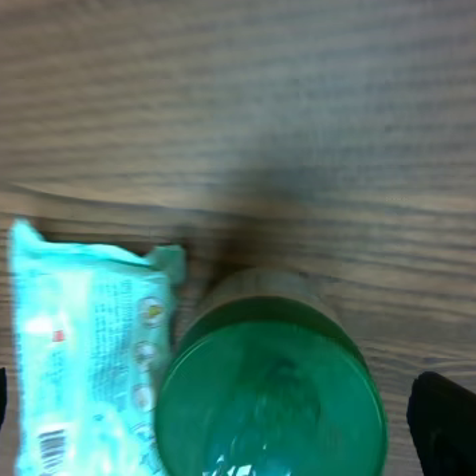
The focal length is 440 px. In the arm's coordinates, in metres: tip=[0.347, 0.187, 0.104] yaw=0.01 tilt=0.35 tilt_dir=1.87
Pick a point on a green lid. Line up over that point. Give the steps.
Green lid: at (271, 409)
Going straight down, the gripper lands at: (217, 356)
Gap right in the picture ≈ 0.015 m
Gap up in the picture ≈ -0.011 m
Picture right, in the arm's axes = (cos(yaw), sin(yaw)) = (cos(0.01), sin(0.01)) = (1.000, 0.010)
Picture up, in the arm's axes = (-sin(yaw), cos(yaw)) = (-0.010, 1.000)
Move = gap right × picture right + gap up × picture up = 0.015 × (1.000, 0.010) + (-0.011) × (-0.010, 1.000) = (0.015, -0.011) m
Goal = tip + move = (0.347, 0.187) + (0.015, -0.011) = (0.362, 0.176) m
Distance to move = √(0.015² + (-0.011)²) = 0.019 m
Already lined up (within 0.02 m)? 0.019 < 0.02, so yes
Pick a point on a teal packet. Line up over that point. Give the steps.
Teal packet: at (95, 301)
Going straight down, the gripper lands at: (217, 356)
Gap right in the picture ≈ -0.056 m
Gap up in the picture ≈ -0.001 m
Picture right, in the arm's axes = (cos(yaw), sin(yaw)) = (cos(0.01), sin(0.01)) = (1.000, 0.010)
Picture up, in the arm's axes = (-sin(yaw), cos(yaw)) = (-0.010, 1.000)
Move = gap right × picture right + gap up × picture up = -0.056 × (1.000, 0.010) + (-0.001) × (-0.010, 1.000) = (-0.056, -0.002) m
Goal = tip + move = (0.347, 0.187) + (-0.056, -0.002) = (0.291, 0.185) m
Distance to move = √((-0.056)² + (-0.002)²) = 0.056 m
Already lined up (within 0.02 m)? 0.056 ≥ 0.02, so no
